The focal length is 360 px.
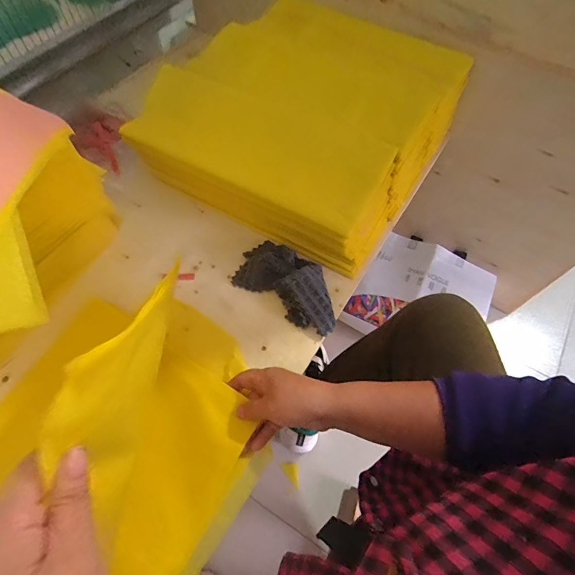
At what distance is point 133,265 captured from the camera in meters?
0.54

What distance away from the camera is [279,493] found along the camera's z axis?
2.520 ft

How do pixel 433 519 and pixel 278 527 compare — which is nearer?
pixel 433 519

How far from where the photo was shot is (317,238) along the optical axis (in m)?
0.49

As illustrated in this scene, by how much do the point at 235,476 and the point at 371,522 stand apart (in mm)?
151

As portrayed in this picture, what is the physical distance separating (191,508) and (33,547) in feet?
0.82

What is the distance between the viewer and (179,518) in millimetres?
383

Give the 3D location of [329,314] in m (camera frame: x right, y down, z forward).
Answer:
(0.058, 0.037, 0.493)

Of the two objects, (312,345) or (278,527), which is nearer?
(312,345)

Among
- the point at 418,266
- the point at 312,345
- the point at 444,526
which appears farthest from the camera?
the point at 418,266

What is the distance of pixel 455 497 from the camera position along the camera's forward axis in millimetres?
256

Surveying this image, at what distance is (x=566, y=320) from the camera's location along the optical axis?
36.50 inches

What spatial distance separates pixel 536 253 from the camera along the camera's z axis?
829 mm

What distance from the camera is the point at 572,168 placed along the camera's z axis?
666mm

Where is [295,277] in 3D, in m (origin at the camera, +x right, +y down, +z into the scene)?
(0.011, -0.013, 0.489)

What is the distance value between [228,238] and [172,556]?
16.02 inches

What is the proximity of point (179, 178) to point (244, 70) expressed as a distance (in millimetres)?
231

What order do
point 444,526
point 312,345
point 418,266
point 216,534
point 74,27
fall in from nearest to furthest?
point 444,526 < point 216,534 < point 312,345 < point 74,27 < point 418,266

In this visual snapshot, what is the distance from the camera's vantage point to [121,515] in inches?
14.54

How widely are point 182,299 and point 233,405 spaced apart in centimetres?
17.0

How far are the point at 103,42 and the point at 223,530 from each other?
88.3cm

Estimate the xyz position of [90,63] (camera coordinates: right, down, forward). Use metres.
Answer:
(-0.396, -0.450, 0.729)

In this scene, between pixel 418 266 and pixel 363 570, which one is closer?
pixel 363 570
